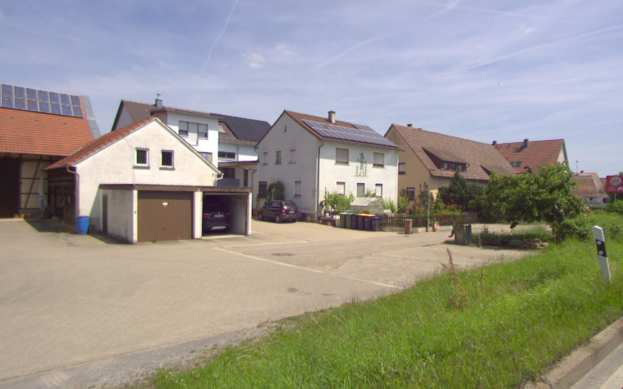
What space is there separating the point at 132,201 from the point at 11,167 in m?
18.5

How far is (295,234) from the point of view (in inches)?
921

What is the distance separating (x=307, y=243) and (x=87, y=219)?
11.9 meters

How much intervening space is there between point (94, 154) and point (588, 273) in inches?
872

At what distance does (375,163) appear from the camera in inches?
1458

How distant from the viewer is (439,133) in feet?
169

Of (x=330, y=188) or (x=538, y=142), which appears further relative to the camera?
(x=538, y=142)

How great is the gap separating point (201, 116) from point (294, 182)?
11.5 meters

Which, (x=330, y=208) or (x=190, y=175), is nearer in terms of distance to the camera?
(x=190, y=175)

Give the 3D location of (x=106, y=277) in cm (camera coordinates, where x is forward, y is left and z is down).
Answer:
(970, 506, 198)

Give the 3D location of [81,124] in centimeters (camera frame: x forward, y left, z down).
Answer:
(3321, 1931, -564)

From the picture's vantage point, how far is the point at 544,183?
1712 centimetres

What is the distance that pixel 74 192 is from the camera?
20791 mm

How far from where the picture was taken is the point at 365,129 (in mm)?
39458

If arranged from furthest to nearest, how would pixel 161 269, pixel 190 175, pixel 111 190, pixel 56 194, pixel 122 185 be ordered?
pixel 56 194 → pixel 190 175 → pixel 111 190 → pixel 122 185 → pixel 161 269

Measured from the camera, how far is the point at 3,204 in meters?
28.4

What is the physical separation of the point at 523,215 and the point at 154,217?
53.4 ft

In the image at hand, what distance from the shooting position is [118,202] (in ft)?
60.8

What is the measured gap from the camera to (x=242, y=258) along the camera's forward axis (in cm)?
1353

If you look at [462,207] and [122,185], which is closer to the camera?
[122,185]

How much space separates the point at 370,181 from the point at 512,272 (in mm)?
26848

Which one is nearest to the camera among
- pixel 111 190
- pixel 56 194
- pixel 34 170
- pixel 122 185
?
pixel 122 185

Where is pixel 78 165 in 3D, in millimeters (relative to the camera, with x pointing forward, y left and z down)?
(20795, 12286, -1444)
